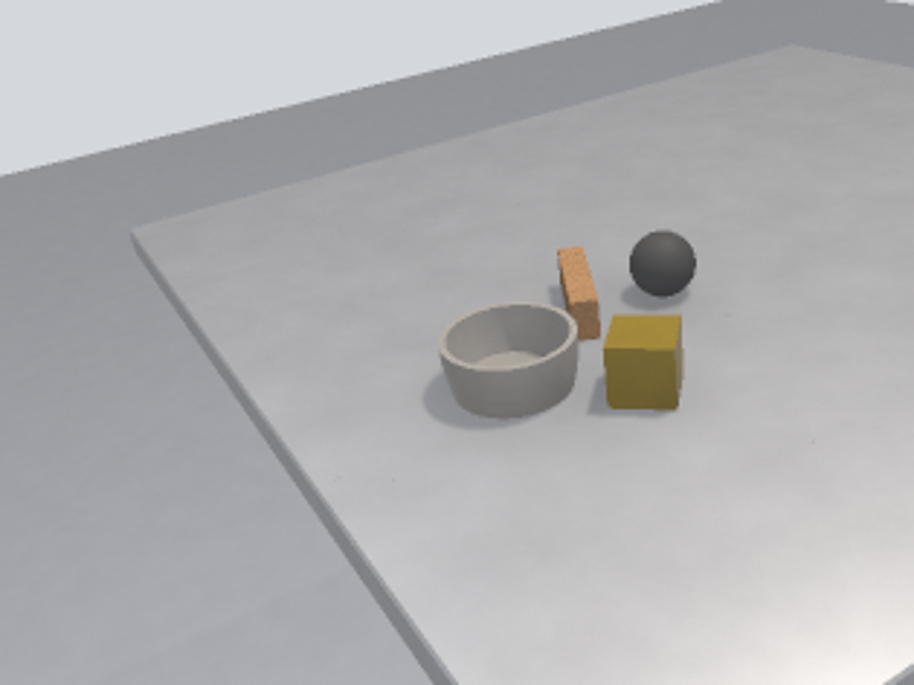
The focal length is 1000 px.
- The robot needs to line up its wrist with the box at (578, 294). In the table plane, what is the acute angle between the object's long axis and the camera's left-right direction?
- 90 deg.
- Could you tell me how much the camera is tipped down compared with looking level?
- 28 deg.
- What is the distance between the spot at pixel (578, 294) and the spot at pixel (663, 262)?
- 7.4cm.
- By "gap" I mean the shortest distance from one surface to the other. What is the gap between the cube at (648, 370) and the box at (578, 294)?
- 5.1cm.
